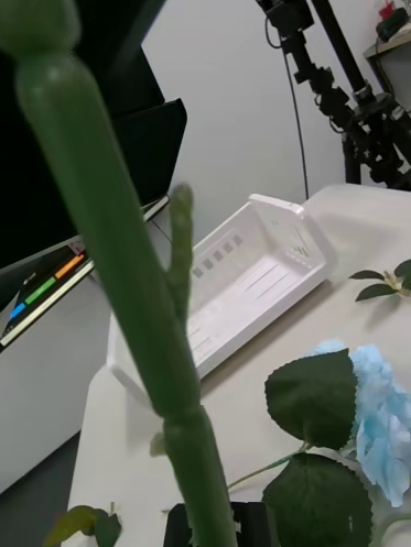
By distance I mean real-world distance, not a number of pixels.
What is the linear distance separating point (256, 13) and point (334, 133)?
718 mm

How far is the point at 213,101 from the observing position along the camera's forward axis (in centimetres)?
227.2

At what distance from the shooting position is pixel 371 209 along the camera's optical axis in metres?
0.75

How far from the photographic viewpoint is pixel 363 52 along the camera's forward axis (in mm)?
2306

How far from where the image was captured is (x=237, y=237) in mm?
856

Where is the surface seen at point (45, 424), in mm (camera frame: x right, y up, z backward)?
(-957, -906, -2549)

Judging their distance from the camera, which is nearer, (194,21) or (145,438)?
(145,438)

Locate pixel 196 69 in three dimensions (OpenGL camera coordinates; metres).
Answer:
(-0.043, 1.017, -2.222)

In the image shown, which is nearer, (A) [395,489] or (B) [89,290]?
(A) [395,489]

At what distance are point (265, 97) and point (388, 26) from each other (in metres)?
0.66

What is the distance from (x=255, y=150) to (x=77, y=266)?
3.701ft

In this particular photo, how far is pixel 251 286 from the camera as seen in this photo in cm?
80.1

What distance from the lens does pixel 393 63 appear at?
90.41 inches

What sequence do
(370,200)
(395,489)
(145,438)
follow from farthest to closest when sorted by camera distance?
(370,200), (145,438), (395,489)

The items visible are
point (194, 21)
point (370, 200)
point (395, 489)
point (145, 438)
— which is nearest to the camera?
point (395, 489)

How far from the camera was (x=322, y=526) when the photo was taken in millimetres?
329

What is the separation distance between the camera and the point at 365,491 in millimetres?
323

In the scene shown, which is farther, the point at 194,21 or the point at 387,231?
the point at 194,21

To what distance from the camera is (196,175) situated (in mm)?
2353

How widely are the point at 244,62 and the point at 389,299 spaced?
2.04 meters

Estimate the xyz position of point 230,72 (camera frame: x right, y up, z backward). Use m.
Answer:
(0.129, 1.020, -2.250)

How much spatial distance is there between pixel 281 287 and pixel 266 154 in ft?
5.92

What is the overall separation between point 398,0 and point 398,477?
8.511 feet
